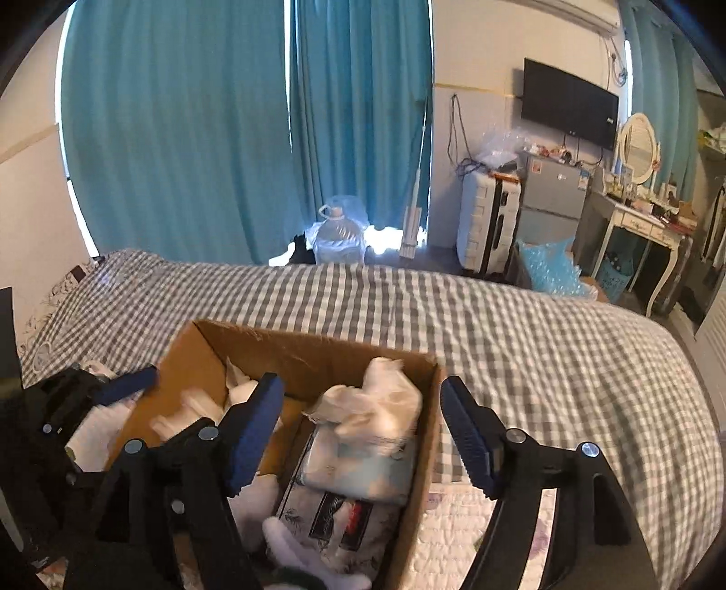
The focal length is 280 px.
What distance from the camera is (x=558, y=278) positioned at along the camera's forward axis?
3.420ft

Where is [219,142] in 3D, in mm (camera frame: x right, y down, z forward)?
(-673, -765, 1030)

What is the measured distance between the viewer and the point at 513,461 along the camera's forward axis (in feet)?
0.201

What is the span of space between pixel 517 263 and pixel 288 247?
144.8 centimetres

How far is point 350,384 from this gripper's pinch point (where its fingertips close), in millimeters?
100

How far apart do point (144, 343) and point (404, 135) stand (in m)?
1.844

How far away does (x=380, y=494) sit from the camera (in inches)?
5.78

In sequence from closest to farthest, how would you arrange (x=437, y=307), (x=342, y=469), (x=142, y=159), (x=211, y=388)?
(x=342, y=469) < (x=211, y=388) < (x=437, y=307) < (x=142, y=159)

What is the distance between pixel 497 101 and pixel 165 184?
1830 mm

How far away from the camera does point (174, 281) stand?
0.453 meters

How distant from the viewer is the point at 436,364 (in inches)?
7.04

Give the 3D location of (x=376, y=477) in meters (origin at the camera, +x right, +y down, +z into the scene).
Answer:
(0.009, 0.111, 0.155)

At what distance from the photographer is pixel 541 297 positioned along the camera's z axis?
38.6 cm

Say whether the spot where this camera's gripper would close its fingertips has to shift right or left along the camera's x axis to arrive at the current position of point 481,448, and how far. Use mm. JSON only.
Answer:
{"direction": "right", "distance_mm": 34}

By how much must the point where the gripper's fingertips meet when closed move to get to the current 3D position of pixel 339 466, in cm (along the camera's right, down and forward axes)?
(-1.6, 6.9, 3.2)

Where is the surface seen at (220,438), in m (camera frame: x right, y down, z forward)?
(-0.041, 0.038, 0.066)

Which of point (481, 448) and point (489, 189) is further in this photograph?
point (489, 189)

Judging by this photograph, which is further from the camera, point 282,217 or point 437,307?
point 282,217

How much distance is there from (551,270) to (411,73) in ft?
4.782

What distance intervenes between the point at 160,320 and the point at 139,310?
83 millimetres

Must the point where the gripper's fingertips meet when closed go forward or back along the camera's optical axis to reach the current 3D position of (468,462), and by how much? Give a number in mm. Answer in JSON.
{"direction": "back", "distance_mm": 53}

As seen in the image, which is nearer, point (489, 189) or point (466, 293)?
point (466, 293)

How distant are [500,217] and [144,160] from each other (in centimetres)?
165.9

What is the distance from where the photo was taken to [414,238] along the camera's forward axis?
1.805 m

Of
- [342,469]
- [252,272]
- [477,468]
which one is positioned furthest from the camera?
[252,272]

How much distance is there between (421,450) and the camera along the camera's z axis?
0.159 m

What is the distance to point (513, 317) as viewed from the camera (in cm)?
34.8
